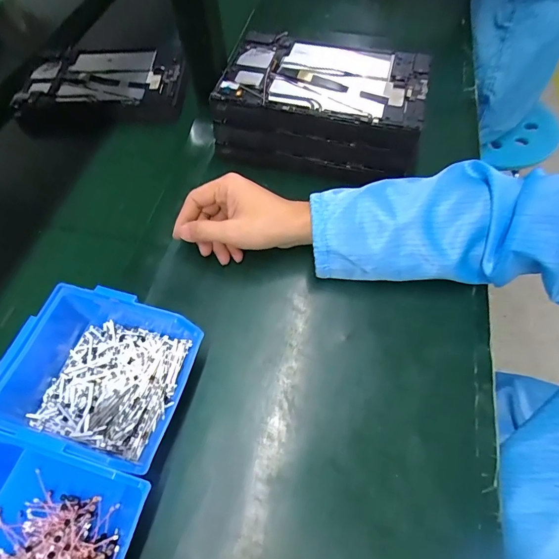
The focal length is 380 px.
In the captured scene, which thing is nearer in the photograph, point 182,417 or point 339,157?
point 182,417

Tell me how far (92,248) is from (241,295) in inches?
7.58

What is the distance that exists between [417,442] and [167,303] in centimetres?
27.8

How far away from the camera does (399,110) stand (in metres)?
0.417

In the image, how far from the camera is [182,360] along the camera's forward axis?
0.341m

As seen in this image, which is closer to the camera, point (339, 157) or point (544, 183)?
point (544, 183)

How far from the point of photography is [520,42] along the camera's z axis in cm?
69.5

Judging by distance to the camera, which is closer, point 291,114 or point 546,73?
point 291,114

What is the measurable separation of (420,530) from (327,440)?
95mm

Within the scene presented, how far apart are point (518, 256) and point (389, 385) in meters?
0.163

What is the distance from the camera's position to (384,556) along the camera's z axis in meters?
0.289

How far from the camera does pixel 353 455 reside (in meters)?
0.326

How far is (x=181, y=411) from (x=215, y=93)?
356mm

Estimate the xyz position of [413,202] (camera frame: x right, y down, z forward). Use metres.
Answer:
(0.132, -0.076, 0.371)

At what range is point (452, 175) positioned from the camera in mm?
381

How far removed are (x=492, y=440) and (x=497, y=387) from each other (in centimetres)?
13.6

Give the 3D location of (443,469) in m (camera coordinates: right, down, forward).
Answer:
(0.140, 0.161, 0.321)

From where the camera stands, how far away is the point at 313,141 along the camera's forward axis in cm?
44.7

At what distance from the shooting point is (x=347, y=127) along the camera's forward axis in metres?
0.419

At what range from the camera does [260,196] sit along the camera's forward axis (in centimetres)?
39.0

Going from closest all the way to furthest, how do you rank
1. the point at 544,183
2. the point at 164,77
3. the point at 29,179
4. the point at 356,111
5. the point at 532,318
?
the point at 544,183
the point at 356,111
the point at 164,77
the point at 29,179
the point at 532,318

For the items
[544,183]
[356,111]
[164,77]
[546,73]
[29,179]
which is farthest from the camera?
[29,179]

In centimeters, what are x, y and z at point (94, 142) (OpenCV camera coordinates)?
(-29.6, -21.9, 60.3)
